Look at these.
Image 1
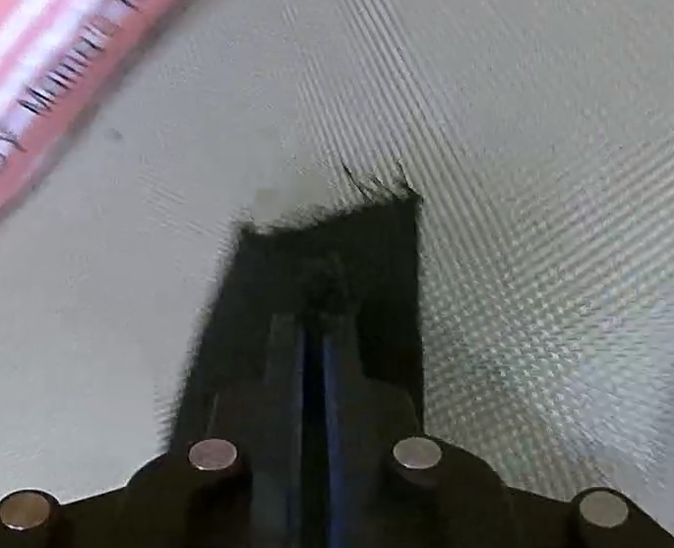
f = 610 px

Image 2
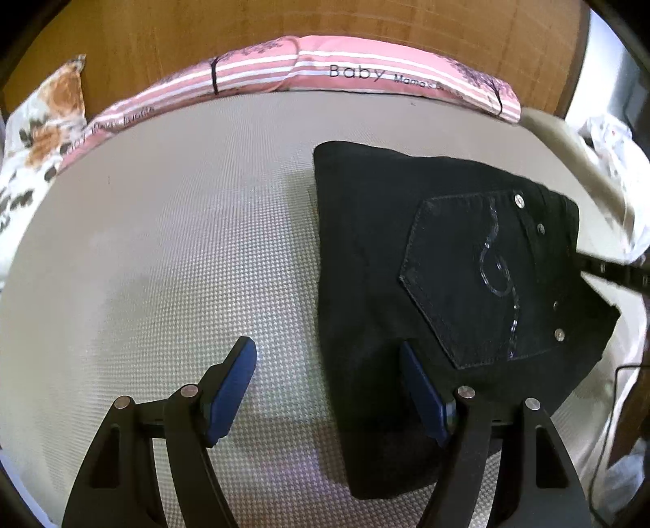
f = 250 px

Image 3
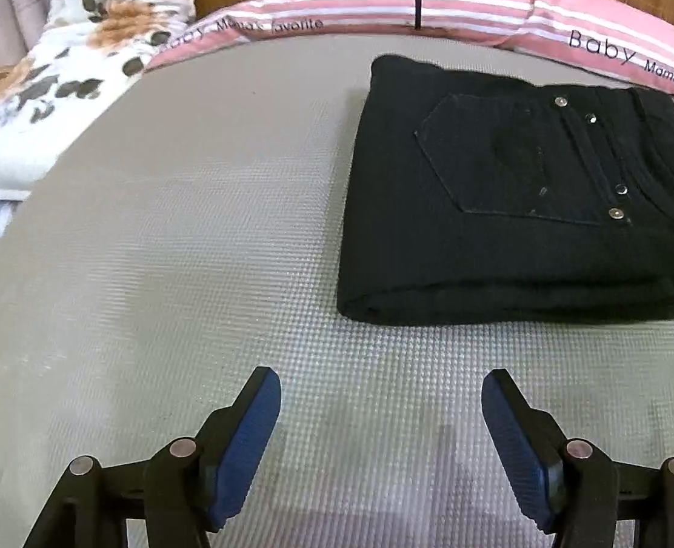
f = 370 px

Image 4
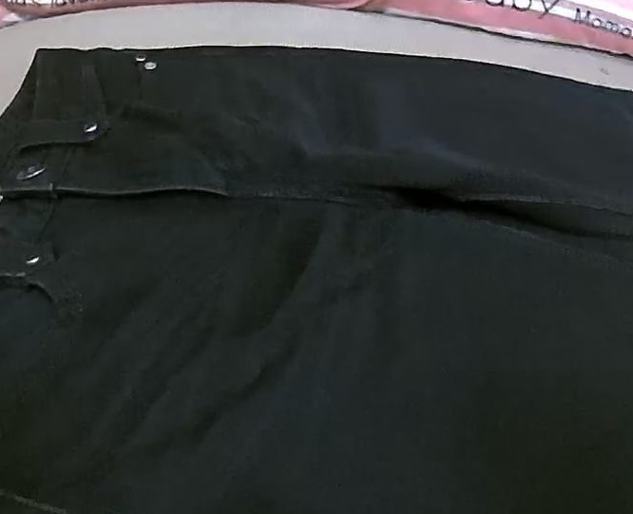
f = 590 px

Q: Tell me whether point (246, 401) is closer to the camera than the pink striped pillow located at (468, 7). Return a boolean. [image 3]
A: true
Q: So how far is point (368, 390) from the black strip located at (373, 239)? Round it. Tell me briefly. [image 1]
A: approx 11 cm
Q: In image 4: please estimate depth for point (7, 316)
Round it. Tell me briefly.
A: I'd estimate 24 cm.
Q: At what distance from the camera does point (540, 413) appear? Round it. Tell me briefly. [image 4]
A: Maybe 23 cm.
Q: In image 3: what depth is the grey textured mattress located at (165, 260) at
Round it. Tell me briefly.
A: 23 cm.
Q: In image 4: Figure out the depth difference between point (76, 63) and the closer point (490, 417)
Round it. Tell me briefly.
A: By about 18 cm.
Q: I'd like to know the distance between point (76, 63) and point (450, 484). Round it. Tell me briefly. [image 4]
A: Close to 38 cm.
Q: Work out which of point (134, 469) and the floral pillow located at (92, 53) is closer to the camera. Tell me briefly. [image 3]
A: Going with point (134, 469).
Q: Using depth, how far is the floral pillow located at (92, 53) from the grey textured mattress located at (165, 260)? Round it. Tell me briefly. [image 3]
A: Approximately 56 cm.
